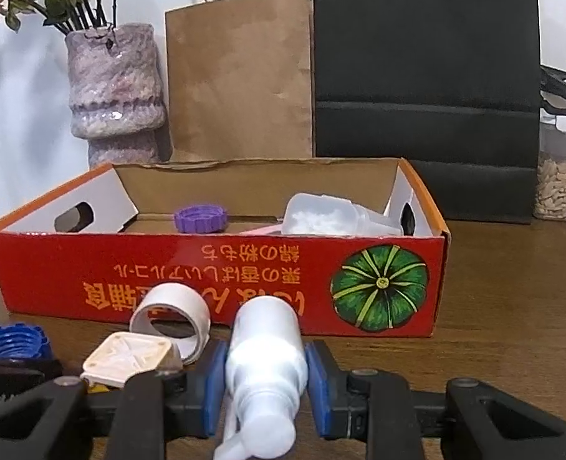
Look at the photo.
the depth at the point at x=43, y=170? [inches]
Its depth is about 30.0 inches.
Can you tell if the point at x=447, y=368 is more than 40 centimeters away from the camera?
No
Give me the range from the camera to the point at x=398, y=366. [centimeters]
26.2 centimeters.
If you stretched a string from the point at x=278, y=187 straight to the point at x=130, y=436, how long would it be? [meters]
Best guess: 0.438 meters.
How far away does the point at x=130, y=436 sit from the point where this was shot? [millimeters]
68 millimeters or so.
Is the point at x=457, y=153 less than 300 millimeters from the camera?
No
